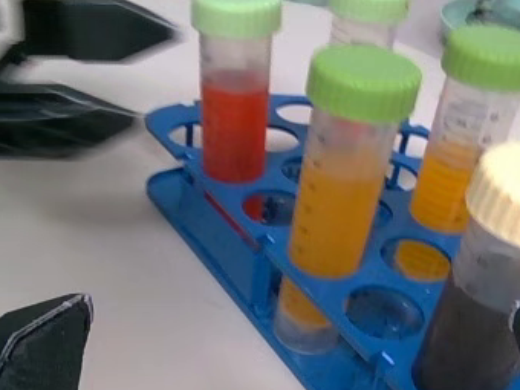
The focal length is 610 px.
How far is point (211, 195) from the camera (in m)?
0.259
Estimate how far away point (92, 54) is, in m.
0.282
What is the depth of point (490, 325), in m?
0.154
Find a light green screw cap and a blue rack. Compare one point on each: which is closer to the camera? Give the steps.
Light green screw cap: pixel (355, 81), depth ≈ 17.1 cm
Blue rack: pixel (380, 309), depth ≈ 22.1 cm
Depths: 17.1 < 22.1
Answer: light green screw cap
